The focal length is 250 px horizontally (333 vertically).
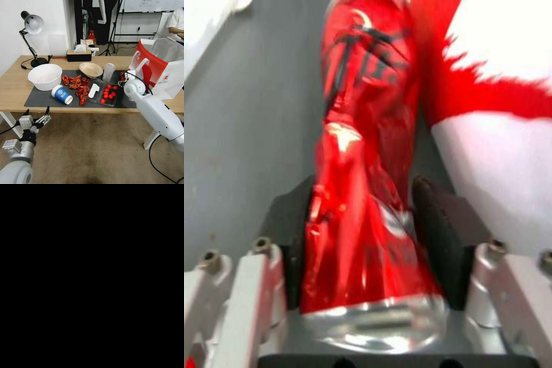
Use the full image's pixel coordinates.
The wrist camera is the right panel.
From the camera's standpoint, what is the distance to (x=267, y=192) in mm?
135

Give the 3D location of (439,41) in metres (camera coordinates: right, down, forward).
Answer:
(0.039, -0.059, 0.140)

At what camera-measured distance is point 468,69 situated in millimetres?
119

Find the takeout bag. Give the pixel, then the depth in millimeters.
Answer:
(523, 154), 96 millimeters

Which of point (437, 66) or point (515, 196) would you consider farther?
point (437, 66)

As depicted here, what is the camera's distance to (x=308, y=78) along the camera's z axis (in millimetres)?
176

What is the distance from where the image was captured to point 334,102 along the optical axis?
0.10 m

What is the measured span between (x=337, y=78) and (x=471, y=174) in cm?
7.3

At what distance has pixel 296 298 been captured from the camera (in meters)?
0.09

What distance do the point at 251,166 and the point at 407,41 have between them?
9.8 cm

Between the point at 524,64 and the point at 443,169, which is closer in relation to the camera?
the point at 524,64

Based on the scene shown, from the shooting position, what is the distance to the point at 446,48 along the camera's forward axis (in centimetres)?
13.4

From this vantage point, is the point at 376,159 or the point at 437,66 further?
the point at 437,66

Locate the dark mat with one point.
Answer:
[226,154]

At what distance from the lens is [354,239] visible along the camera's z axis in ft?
0.29

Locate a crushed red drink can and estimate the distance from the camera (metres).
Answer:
(365, 168), 0.094 metres

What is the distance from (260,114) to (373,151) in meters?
0.09

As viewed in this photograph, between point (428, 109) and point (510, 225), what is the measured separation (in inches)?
2.87

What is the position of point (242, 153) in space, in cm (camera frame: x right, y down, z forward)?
(-7.5, -1.4, 14.1)

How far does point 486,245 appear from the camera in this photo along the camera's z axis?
3.52 inches
